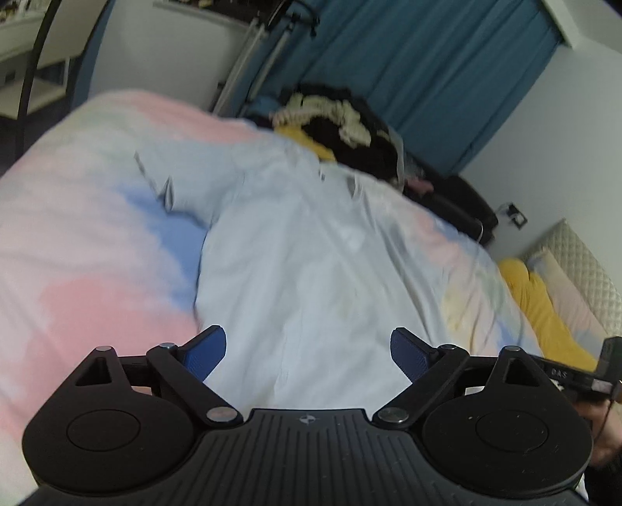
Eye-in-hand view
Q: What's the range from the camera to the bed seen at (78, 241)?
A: 24.3 centimeters
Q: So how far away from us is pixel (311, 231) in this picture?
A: 47.5 centimeters
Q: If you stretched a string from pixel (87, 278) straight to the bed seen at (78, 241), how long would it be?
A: 5.0 centimeters
